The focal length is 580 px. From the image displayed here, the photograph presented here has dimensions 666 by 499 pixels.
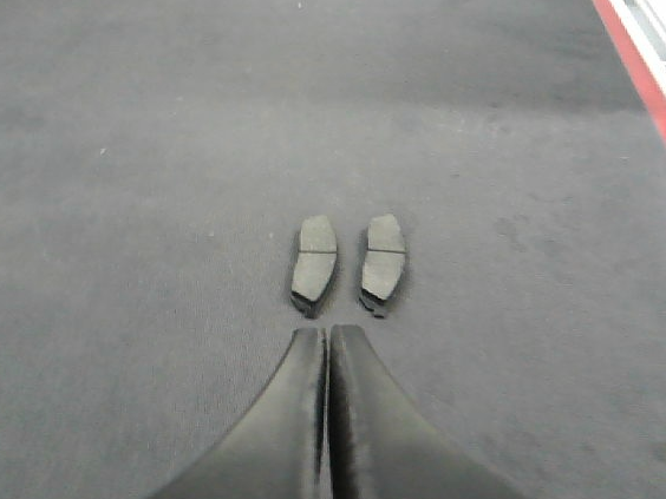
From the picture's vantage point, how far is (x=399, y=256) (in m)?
0.50

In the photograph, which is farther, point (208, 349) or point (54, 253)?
point (54, 253)

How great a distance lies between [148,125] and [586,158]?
48.0cm

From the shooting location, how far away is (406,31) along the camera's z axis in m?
0.83

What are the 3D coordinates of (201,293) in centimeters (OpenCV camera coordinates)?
(-11.0, 3.6, 48.8)

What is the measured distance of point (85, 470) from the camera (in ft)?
1.27

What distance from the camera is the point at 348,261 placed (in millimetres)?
516

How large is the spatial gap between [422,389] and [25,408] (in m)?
0.28

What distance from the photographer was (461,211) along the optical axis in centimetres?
56.5

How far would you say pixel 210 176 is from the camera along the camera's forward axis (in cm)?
59.2

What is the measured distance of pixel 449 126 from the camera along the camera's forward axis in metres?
0.66

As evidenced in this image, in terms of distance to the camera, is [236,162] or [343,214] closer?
[343,214]

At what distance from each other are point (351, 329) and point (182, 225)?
0.46 m

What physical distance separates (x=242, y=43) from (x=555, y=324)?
1.830ft

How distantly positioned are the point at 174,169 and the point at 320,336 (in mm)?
522

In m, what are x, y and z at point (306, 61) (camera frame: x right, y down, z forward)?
(-0.035, -0.248, 0.761)

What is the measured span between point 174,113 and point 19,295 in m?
0.28

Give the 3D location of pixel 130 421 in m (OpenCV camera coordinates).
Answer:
(-0.140, 0.119, 0.409)

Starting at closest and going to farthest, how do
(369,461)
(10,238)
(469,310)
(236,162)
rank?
(369,461), (469,310), (10,238), (236,162)

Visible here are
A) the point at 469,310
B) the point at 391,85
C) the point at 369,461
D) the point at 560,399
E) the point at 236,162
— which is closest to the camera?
the point at 369,461

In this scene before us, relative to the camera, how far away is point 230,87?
0.71 metres

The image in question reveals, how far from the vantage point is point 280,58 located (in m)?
0.76

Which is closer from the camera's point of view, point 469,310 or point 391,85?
point 469,310
